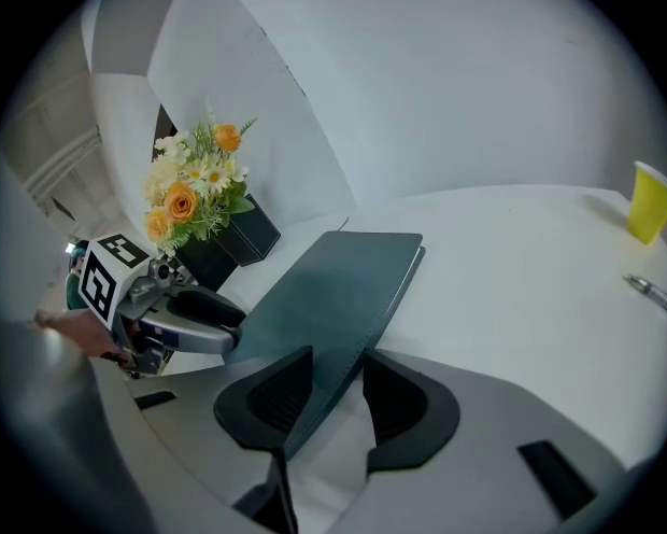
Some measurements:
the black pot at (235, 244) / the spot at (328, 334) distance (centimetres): 30
